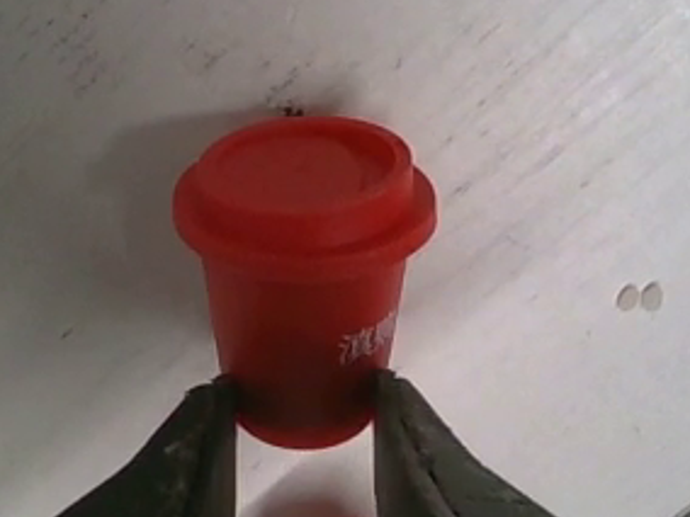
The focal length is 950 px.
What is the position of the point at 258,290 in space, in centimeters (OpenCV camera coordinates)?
(-1.2, 0.4, 12.6)

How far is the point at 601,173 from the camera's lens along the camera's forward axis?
0.502 feet

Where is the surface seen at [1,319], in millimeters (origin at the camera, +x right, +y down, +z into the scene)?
(-57, 10, 153)

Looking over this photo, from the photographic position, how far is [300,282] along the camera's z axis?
12.3cm

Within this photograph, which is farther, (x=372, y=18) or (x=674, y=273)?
(x=674, y=273)

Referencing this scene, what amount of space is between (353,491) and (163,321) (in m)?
0.047

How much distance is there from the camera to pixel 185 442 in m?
0.110

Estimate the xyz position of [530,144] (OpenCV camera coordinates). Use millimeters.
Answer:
(28, -18, 150)

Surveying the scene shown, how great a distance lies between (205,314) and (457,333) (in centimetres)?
4.2

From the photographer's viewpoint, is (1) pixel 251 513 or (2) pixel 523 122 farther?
(1) pixel 251 513

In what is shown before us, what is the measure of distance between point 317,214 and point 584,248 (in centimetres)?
5.6

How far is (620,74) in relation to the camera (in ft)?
0.483

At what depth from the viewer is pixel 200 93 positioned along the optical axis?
0.467 ft

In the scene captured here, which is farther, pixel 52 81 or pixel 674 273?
pixel 674 273

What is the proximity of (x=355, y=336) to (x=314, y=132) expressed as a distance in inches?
1.21

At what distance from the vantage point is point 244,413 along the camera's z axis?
0.466ft

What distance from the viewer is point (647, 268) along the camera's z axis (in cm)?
16.0

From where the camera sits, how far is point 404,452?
110 millimetres

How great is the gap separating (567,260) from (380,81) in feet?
0.141

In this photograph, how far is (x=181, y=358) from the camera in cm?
15.9

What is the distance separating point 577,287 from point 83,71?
0.086 metres
